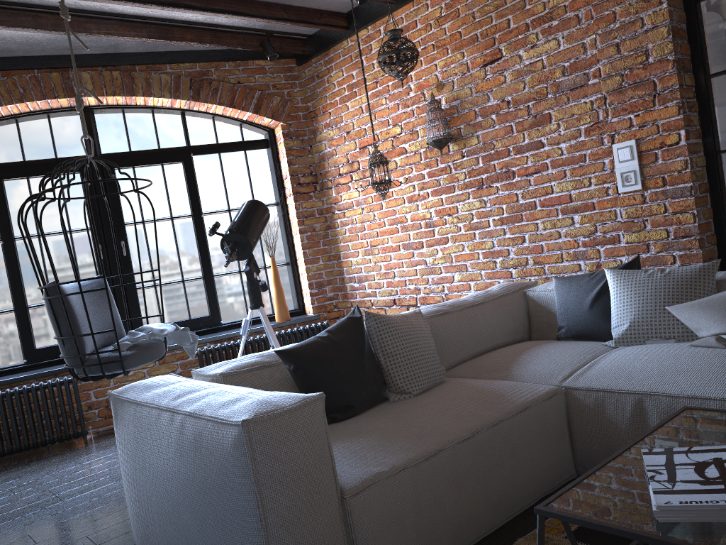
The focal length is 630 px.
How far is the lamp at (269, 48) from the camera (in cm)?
472.4
